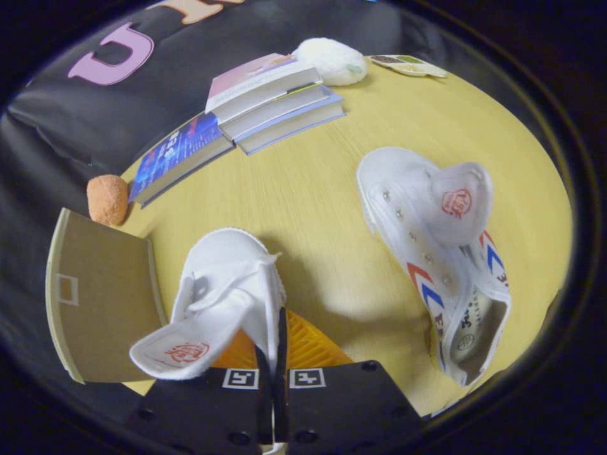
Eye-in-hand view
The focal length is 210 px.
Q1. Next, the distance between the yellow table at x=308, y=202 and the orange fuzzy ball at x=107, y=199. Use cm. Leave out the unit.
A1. 44.7

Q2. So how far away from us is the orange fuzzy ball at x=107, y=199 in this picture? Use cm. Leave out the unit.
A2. 30.6

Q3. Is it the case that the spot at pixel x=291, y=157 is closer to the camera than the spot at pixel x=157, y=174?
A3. Yes

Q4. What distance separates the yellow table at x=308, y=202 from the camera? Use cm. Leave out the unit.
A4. 22.5

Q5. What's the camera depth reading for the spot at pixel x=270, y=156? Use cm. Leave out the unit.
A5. 26.7

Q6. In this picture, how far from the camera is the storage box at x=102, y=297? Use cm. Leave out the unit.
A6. 13.8

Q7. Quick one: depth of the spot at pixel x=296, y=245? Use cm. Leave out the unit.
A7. 21.1

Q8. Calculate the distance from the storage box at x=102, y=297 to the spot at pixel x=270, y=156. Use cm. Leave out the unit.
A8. 30.2

